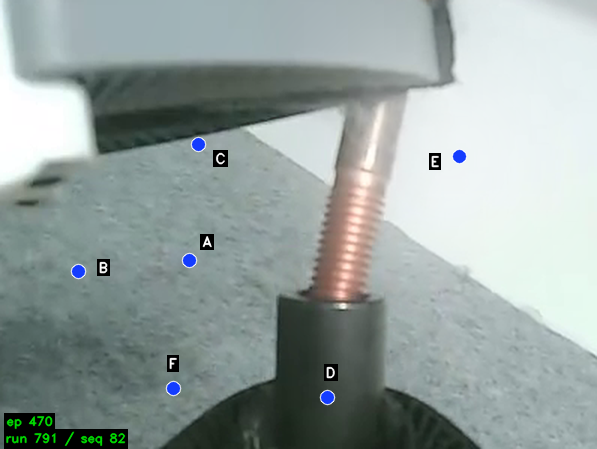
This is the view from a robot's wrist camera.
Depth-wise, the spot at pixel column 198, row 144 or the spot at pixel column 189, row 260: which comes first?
The spot at pixel column 189, row 260.
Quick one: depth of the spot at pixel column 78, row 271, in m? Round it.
0.38 m.
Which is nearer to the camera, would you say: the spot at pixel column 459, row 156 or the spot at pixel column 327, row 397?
The spot at pixel column 327, row 397.
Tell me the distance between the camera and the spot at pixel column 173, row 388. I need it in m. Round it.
0.32 m.
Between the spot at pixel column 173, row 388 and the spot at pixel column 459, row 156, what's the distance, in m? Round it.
0.30 m.
